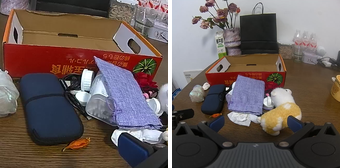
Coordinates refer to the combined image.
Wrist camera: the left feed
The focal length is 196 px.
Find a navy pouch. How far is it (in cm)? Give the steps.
Location: (50, 107)
Endpoints: (24, 113), (71, 104)
Size in pixels = √((71 − 24)² + (113 − 104)²) = 48 px
True size ≈ 6.8 cm
Depth = focal length × true size / size in pixels = 196 × 6.8 / 48 = 27.8 cm
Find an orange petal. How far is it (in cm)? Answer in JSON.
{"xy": [77, 144], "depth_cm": 24.9}
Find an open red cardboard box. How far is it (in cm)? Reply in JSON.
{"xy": [78, 65], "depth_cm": 36.4}
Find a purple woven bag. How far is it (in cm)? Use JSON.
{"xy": [123, 94], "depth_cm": 28.4}
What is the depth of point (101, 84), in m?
0.30
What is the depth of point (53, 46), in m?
0.33
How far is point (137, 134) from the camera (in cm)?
26.6
